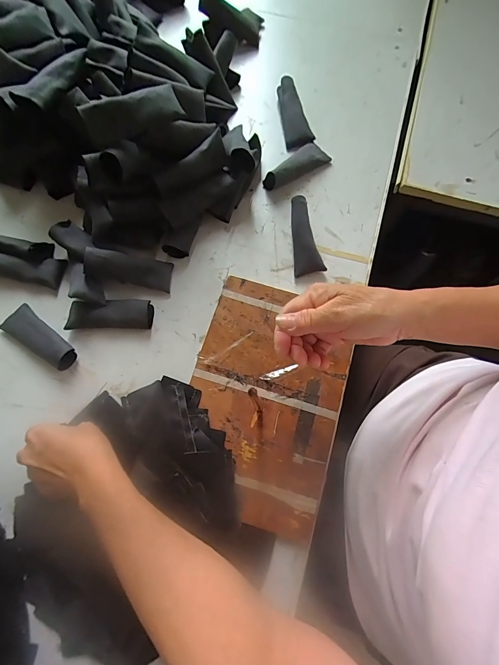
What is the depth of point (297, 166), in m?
0.457
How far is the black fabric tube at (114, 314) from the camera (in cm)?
41.6
